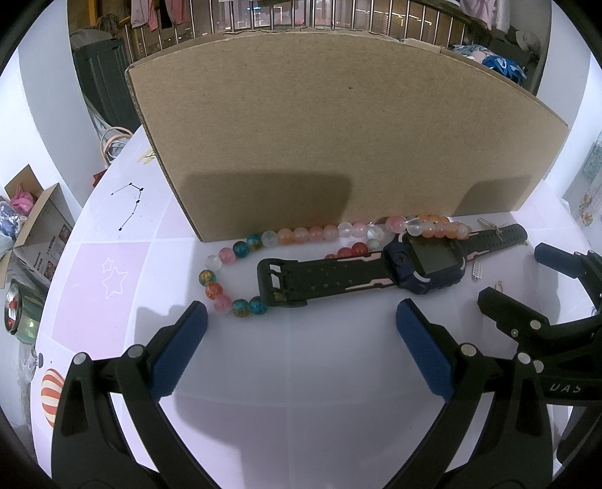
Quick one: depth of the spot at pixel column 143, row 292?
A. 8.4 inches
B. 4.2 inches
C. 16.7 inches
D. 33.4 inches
B. 4.2 inches
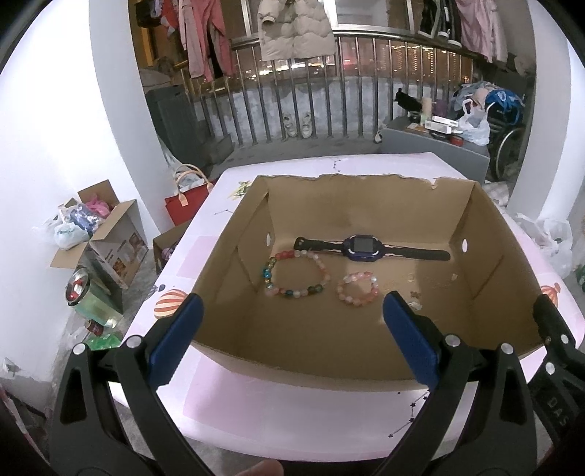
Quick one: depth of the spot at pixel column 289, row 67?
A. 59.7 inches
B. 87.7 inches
A. 59.7 inches
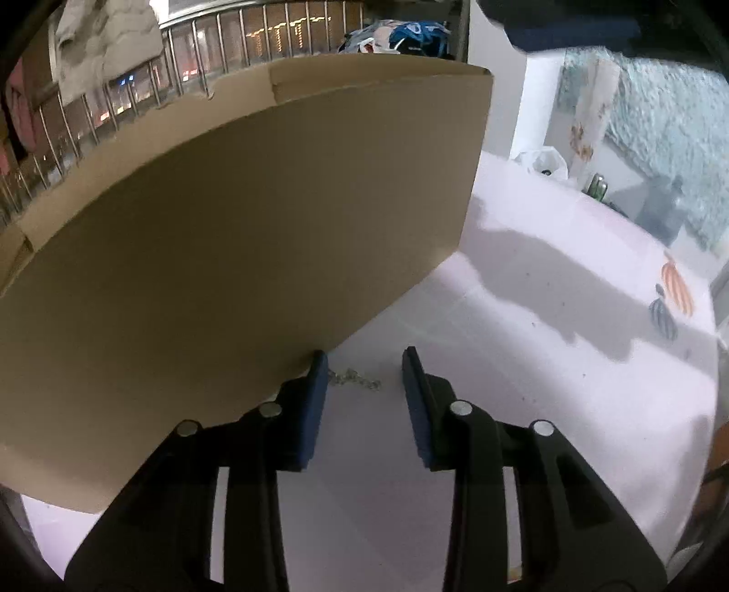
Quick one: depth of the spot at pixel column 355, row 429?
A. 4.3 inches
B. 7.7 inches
A. 4.3 inches
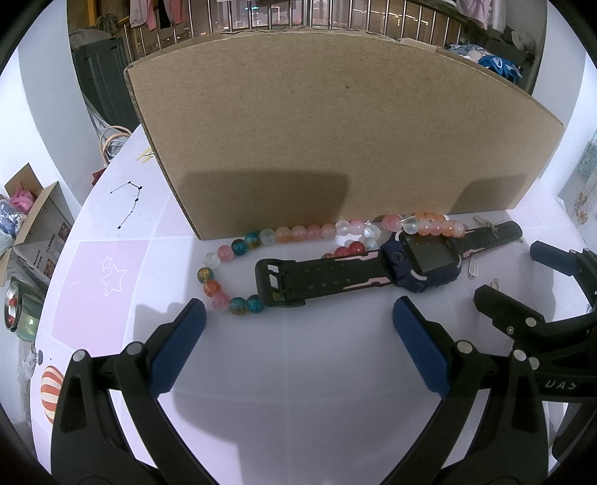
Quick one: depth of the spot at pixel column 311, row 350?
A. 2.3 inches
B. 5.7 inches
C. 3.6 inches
C. 3.6 inches
